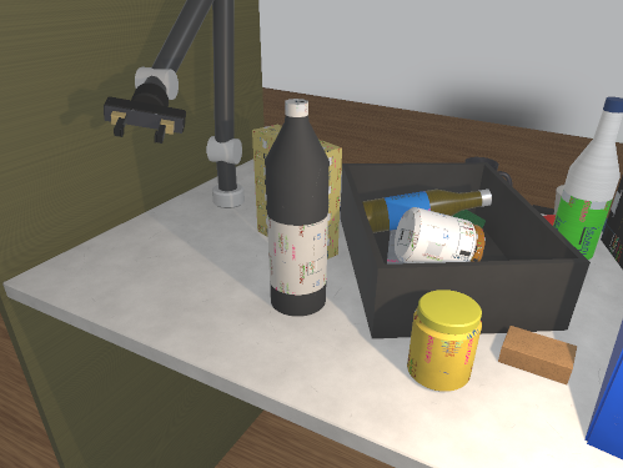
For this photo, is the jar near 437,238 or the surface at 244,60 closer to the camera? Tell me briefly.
The jar near 437,238, I think.
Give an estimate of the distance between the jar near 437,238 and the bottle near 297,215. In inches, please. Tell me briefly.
About 8.3 inches apart.
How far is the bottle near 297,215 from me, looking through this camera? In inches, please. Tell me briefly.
Close to 27.6 inches.
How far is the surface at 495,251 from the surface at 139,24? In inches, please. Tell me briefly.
About 30.8 inches.
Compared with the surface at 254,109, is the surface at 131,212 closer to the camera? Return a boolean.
true
